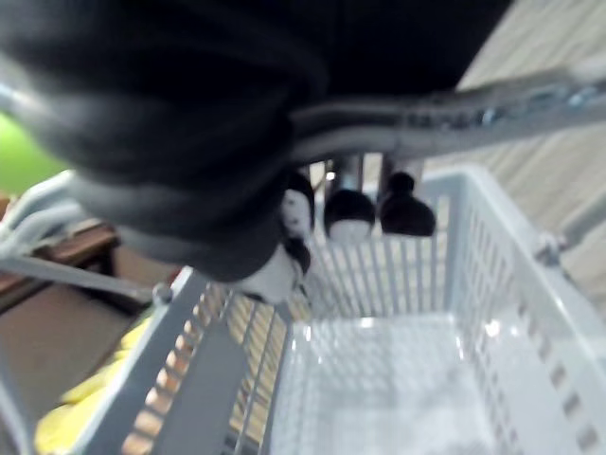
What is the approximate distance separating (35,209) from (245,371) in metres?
0.240

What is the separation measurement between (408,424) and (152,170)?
36.2cm

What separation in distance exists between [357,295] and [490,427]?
0.615 feet

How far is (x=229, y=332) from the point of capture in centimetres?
28.8

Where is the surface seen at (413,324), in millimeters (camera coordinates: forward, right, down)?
(374, 154, 112)

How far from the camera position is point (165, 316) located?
0.220 metres

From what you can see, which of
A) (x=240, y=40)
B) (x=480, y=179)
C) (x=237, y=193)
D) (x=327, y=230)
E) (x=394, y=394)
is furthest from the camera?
(x=394, y=394)

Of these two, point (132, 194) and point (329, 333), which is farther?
point (329, 333)

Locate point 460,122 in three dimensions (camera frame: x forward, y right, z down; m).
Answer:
(0.084, 0.049, -0.034)

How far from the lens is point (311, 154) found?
0.089 meters

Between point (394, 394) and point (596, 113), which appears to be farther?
point (394, 394)

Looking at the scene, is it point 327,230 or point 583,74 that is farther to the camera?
point 327,230

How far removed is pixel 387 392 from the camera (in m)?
0.334

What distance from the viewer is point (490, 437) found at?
28.0 cm

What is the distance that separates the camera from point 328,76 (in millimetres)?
64

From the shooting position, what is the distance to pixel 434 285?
346 millimetres

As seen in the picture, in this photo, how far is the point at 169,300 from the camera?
0.750ft

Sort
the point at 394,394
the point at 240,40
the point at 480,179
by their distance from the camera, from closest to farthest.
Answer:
1. the point at 240,40
2. the point at 480,179
3. the point at 394,394

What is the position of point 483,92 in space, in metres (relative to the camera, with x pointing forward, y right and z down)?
(0.083, 0.055, -0.043)

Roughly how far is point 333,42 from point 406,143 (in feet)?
0.141

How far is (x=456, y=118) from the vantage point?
0.083m

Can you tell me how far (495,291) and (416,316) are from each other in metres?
0.173

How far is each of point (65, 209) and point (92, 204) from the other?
90 millimetres
